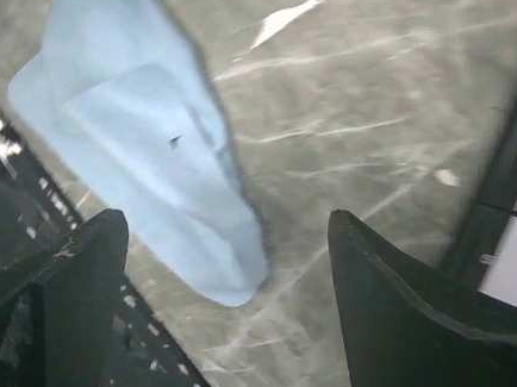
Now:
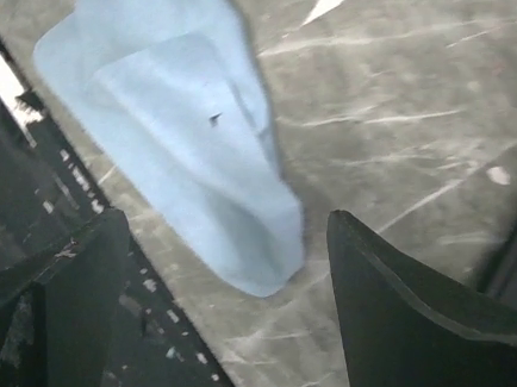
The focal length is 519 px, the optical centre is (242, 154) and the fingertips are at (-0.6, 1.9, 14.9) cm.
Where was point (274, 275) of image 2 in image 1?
[243, 285]
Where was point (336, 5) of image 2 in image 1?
[281, 28]
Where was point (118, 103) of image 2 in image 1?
[85, 131]
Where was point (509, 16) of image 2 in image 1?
[441, 27]
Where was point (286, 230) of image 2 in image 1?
[248, 242]
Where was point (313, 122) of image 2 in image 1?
[269, 138]
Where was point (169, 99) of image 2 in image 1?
[132, 125]
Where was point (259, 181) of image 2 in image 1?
[218, 197]
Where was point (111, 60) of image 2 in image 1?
[77, 92]
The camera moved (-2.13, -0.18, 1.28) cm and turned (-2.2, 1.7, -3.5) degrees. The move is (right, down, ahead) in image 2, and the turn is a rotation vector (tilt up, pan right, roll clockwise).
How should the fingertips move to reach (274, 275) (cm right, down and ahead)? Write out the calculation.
Same point in image 1: (243, 285)
Lens distortion: small
Corrected for the turn = (243, 285) rotated by (2.2, -1.7, 3.5) degrees = (220, 263)
Parallax in x = 220 - 274 = -54 px
Pixels from centre = 220 - 242 = -22 px
Depth = (focal length * move right - pixels from centre * move ahead) / parallax = (519 * (-2.13) - (-22) * 1.28) / (-54) = (-1105.47 - (-28.16)) / (-54) = -1077.31 / (-54) = 20.0 cm
Right of the camera = (x - centre x) * depth / focal length = (274 - 242) * 20.0 / 519 = 1.2 cm
Down from the camera = (y - centre y) * depth / focal length = (275 - 154) * 20.0 / 519 = 4.7 cm
From the fingertips = (right, down, depth) - fingertips = (1.2, 4.7, 20.0) - (-0.6, 1.9, 14.9) = (1.8, 2.8, 5.1) cm
Between the fingers? no
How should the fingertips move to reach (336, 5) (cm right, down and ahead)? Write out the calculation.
Same point in image 1: (281, 28)
Lens distortion: small
Corrected for the turn = (281, 28) rotated by (2.2, -1.7, 3.5) degrees = (274, 9)
Parallax in x = 274 - 336 = -62 px
Pixels from centre = 274 - 242 = 32 px
Depth = (focal length * move right - pixels from centre * move ahead) / parallax = (519 * (-2.13) - 32 * 1.28) / (-62) = (-1105.47 - 40.96) / (-62) = -1146.43 / (-62) = 18.5 cm
Right of the camera = (x - centre x) * depth / focal length = (336 - 242) * 18.5 / 519 = 3.4 cm
Down from the camera = (y - centre y) * depth / focal length = (5 - 154) * 18.5 / 519 = -5.3 cm
From the fingertips = (right, down, depth) - fingertips = (3.4, -5.3, 18.5) - (-0.6, 1.9, 14.9) = (4.0, -7.2, 3.6) cm
Between the fingers? no
